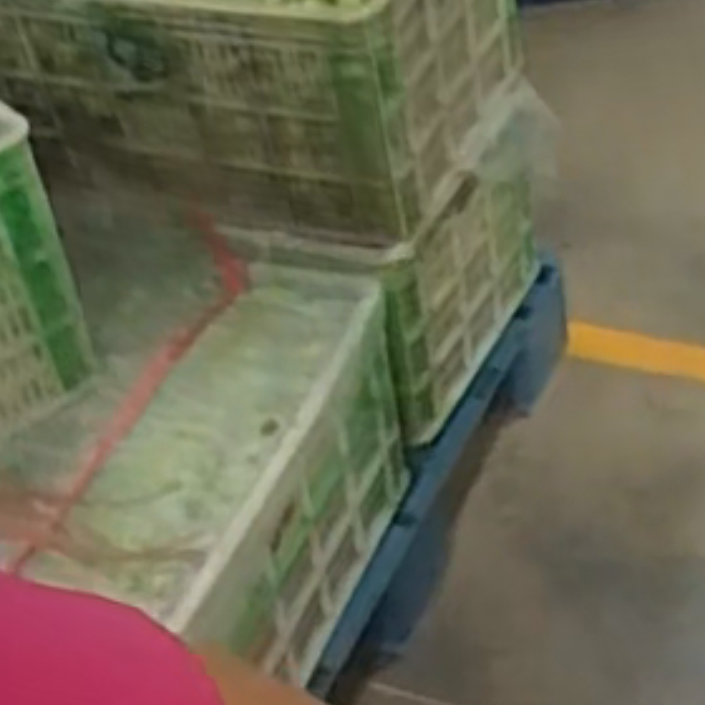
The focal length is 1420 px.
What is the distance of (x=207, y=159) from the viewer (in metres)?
1.677

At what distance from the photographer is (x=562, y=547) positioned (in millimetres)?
1917

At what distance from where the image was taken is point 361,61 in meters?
1.495

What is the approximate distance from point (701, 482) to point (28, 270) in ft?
3.164

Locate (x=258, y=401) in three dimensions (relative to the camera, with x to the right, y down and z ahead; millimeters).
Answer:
(-96, 51, 1477)

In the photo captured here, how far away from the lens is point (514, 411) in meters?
2.021

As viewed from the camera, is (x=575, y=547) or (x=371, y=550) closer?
(x=371, y=550)

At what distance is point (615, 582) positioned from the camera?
1.862 metres

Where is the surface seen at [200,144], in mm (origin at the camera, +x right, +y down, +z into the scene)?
(-172, -236, 1664)

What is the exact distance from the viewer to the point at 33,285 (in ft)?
4.714

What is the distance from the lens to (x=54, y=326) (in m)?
1.473

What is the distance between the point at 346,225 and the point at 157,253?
0.227m

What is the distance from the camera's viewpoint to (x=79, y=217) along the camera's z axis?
1.752 m

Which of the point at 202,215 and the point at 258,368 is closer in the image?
the point at 258,368

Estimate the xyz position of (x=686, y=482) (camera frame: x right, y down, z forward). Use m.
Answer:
(0.466, 0.181, 1.946)

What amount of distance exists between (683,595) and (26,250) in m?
0.922

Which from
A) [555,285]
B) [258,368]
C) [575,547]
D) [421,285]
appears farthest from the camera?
[555,285]

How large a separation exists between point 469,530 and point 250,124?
602mm

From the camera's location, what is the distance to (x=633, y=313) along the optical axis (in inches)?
95.00

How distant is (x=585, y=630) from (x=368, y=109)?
0.713 metres

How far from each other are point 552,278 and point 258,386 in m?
0.759

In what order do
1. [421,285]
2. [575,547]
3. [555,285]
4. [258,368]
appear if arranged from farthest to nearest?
[555,285] → [575,547] → [421,285] → [258,368]
